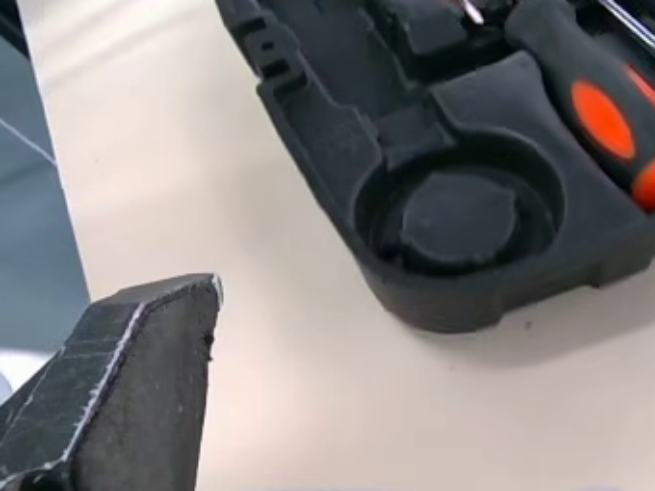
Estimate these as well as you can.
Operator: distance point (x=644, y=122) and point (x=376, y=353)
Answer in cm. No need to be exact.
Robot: roughly 10 centimeters
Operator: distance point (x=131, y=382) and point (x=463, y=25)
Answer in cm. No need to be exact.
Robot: roughly 22 centimeters
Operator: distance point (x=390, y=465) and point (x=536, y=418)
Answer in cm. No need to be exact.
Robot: roughly 4 centimeters
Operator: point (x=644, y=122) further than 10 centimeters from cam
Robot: Yes.
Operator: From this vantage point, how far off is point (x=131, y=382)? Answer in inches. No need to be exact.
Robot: Approximately 3 inches.
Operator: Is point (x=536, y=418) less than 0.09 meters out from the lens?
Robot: No.
